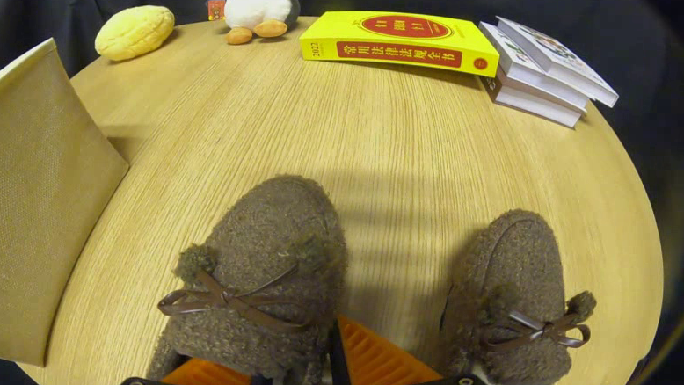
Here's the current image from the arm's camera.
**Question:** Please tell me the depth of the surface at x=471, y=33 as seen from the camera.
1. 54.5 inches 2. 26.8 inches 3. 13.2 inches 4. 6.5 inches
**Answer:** 3

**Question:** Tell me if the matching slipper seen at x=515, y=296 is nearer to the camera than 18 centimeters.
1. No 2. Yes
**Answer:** 2

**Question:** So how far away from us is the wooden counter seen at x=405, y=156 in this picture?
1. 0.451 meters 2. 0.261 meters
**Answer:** 2

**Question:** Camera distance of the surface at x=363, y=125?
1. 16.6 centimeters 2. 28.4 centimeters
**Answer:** 2

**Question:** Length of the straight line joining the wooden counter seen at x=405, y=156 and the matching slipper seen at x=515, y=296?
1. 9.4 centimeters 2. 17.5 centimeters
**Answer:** 2

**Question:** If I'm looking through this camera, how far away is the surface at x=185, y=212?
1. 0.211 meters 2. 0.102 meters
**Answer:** 1

